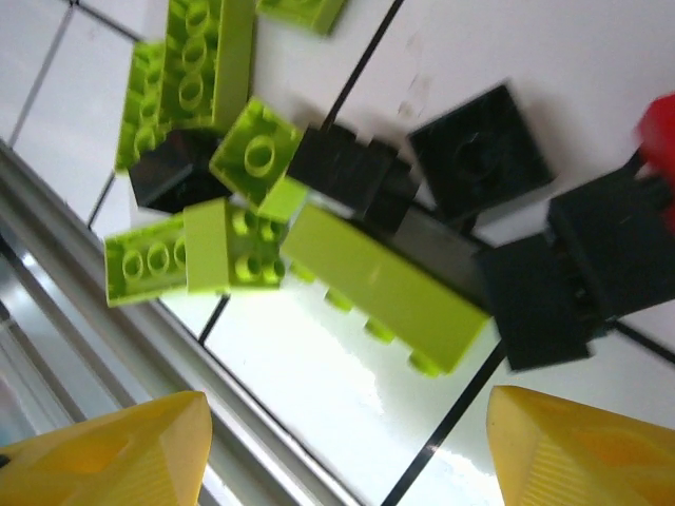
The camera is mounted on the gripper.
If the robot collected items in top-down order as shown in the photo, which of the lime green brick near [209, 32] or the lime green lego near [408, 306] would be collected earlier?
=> The lime green brick.
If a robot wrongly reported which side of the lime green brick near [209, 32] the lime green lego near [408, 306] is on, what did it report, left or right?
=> Left.
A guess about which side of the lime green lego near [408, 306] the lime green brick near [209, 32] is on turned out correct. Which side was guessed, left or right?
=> Left.
